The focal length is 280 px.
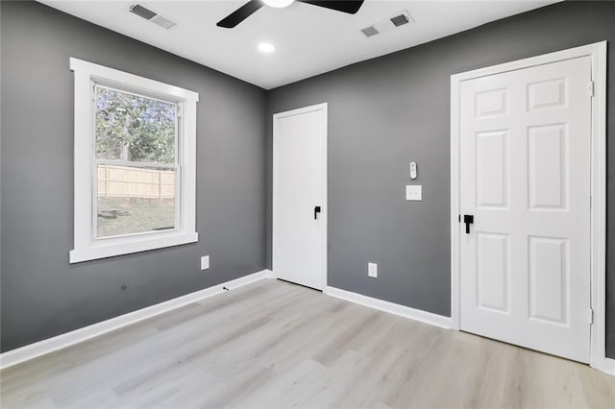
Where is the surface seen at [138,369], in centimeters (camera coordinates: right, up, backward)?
(-116, -113, -192)

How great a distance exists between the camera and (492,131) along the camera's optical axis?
90.8 inches

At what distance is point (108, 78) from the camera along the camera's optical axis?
2.39m

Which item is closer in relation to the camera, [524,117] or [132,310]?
[524,117]

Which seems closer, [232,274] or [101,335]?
[101,335]

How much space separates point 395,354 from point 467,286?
0.90 metres

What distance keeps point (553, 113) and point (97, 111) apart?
12.0 feet

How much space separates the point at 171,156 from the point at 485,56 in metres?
3.10

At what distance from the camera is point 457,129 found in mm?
2457

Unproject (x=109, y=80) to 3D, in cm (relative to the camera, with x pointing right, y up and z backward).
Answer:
(-171, 107, -241)

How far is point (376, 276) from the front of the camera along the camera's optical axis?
2.97m

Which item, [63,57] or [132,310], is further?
[132,310]

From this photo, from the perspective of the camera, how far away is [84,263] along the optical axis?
2.30m

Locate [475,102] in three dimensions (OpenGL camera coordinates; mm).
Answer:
(1425, 869, -2383)

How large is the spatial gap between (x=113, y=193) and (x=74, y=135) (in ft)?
1.83

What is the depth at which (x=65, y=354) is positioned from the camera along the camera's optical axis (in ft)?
6.84

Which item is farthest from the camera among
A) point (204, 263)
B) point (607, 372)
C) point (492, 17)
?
point (204, 263)

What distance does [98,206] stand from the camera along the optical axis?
2451 mm

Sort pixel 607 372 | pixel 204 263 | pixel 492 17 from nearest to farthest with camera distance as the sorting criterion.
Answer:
pixel 607 372 → pixel 492 17 → pixel 204 263

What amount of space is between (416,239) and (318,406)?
1685 millimetres

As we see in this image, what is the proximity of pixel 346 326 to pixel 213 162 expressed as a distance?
7.50ft

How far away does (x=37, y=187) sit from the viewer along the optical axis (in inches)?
81.6

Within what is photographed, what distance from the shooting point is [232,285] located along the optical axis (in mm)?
3480
